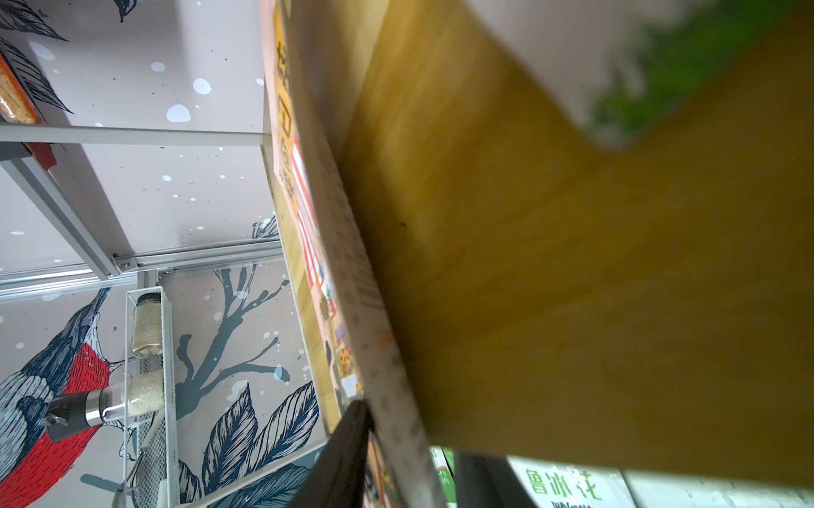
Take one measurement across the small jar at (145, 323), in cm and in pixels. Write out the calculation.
Physical span ≈ 11.2 cm
Opposite edges: (145, 294), (147, 357)
Span in the image = √((147 − 145)² + (357 − 294)²) = 63 px
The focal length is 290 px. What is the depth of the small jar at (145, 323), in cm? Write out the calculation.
Depth = focal length × physical span ÷ span in the image = 290 × 11.2 ÷ 63 = 51.6 cm
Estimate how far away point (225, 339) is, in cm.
64.5
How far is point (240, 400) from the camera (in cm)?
60.4
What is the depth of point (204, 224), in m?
0.641
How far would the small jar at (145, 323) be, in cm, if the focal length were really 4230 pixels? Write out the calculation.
Depth = focal length × physical span ÷ span in the image = 4230 × 11.2 ÷ 63 = 752.0 cm
